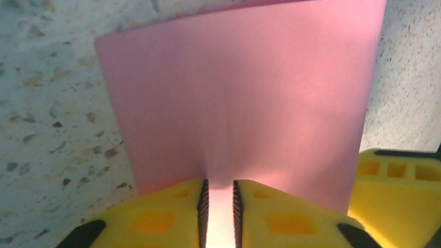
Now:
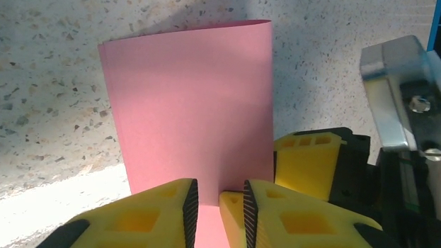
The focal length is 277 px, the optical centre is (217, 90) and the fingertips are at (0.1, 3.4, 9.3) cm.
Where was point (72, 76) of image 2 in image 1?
[49, 104]
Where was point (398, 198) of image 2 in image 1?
out of view
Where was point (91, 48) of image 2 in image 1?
[82, 49]
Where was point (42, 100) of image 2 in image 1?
out of view
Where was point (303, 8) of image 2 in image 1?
out of view
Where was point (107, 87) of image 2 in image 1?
[115, 112]
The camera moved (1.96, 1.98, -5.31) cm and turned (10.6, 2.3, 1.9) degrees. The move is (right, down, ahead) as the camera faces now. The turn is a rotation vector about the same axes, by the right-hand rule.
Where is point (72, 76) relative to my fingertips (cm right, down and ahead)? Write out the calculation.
Match in image 1: (49, 104)
Lens distortion: small
Without the rotation = (49, 104) rotated by (-10.6, -2.3, -1.9) degrees = (30, 164)
Parallax in y = 164 - 76 = 88 px
Pixels from centre = 164 - 90 = 74 px
Depth = (focal length * move down - pixels from centre * move ahead) / parallax = (277 * 1.98 - 74 * (-5.31)) / 88 = (548.46 - (-392.94)) / 88 = 941.4 / 88 = 10.7 cm
Right of the camera = (x - centre x) * depth / focal length = (72 - 217) * 10.7 / 277 = -5.6 cm
Down from the camera = (y - centre y) * depth / focal length = (76 - 90) * 10.7 / 277 = -0.5 cm
From the fingertips = (right, down, depth) - fingertips = (-5.6, -0.5, 10.7) - (0.1, 3.4, 9.3) = (-5.7, -3.9, 1.4) cm
Between the fingers? no
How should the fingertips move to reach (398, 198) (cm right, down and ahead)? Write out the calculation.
Match in image 1: out of view, so can't triangulate
Depth ≈ 12.3 cm
Right of the camera ≈ 8.2 cm
Down from the camera ≈ 4.9 cm
From the fingertips = (right, down, depth) - fingertips = (8.2, 4.9, 12.3) - (0.1, 3.4, 9.3) = (8.1, 1.5, 3.0) cm
Between the fingers? no
